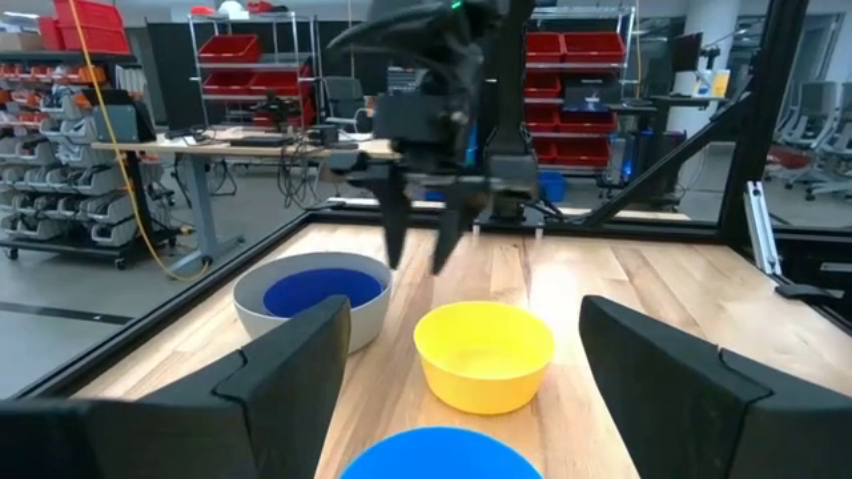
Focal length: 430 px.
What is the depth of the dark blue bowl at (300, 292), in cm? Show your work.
Physical size ≈ 12.4 cm
Edge pixels: (264, 299), (380, 282)
Size in the image = √((380 − 264)² + (299 − 282)²) = 117 px
Distance = focal length × physical size / size in the image = 430 × 12.4 / 117 = 45.6 cm
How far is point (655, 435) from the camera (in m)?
0.078
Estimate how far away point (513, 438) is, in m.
0.321
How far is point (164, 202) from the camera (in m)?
3.059
